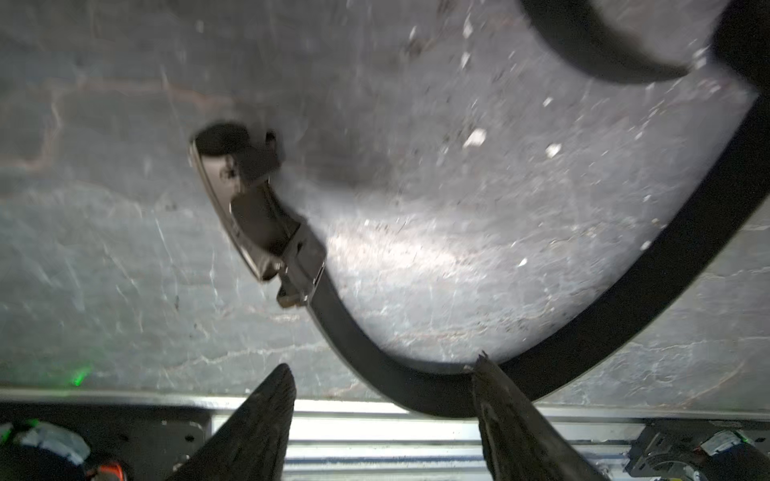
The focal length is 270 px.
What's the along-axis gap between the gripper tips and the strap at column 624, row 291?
9.9 cm
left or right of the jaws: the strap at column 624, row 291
right
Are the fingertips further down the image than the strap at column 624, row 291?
yes
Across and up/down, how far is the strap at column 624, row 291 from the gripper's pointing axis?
18.1 cm right; 4.0 cm down
